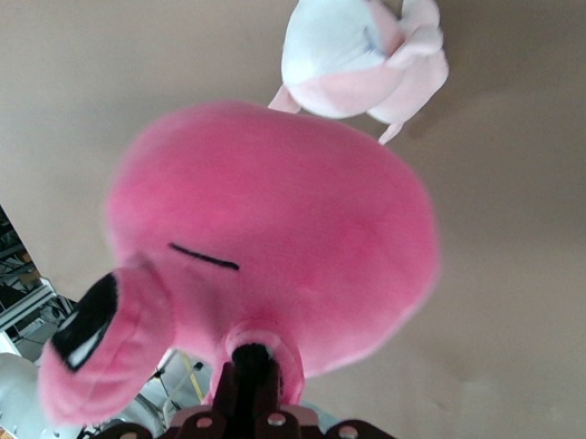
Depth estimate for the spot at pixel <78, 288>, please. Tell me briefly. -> 1301 millimetres from the camera.
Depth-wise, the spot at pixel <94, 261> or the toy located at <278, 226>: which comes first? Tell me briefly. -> The toy located at <278, 226> sits closer.
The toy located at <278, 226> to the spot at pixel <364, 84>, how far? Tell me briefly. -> They're about 209 millimetres apart.
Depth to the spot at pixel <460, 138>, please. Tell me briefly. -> 473 millimetres.
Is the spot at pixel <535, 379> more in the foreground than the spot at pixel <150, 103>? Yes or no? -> Yes
